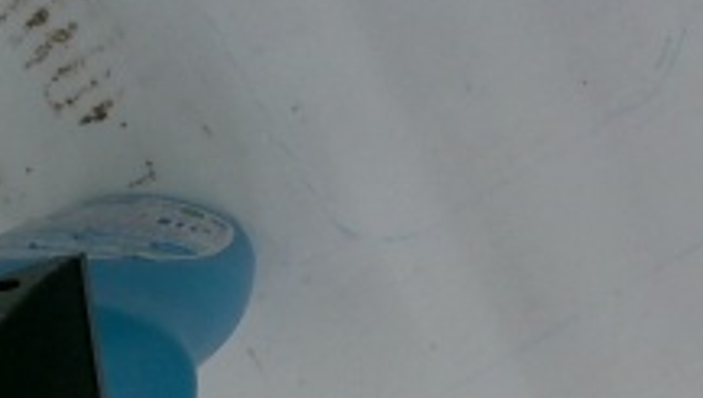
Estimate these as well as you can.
Query: camera to the bottle @ 153,279 distance pls
Result: 19.9 centimetres
Query: What's the z-distance of pixel 400,79 from the camera?
Result: 30.7 centimetres
Query: Estimate the camera's range to pixel 293,296.
Result: 31.9 centimetres
Query: I need to know if pixel 374,30 is closer than 66 centimetres to the camera. (Y/N)
Result: Y
Query: the depth at pixel 147,202?
Result: 29.7 centimetres
Query: What distance is there between pixel 552,376 and pixel 367,118?
Result: 14.9 centimetres
